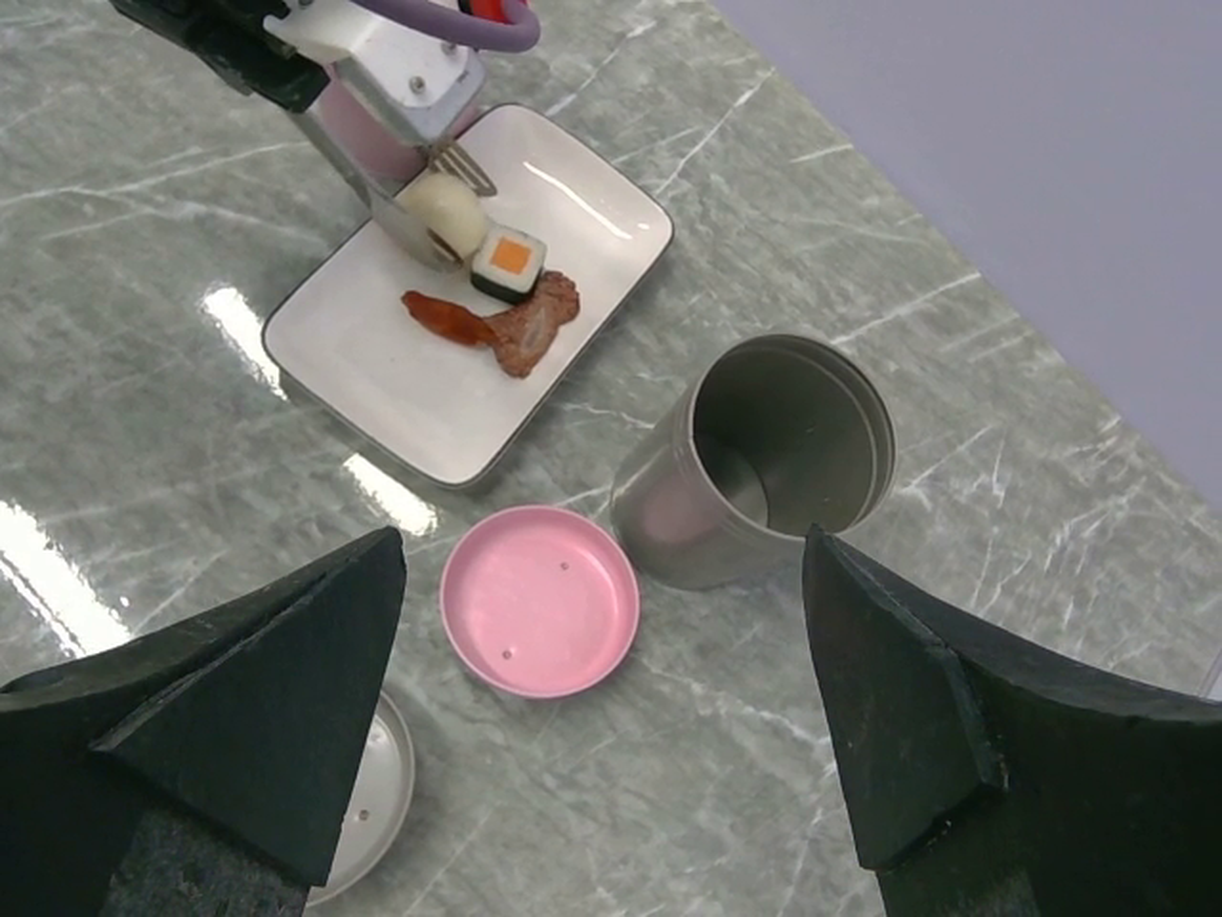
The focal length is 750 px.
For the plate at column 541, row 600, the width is 4 inches.
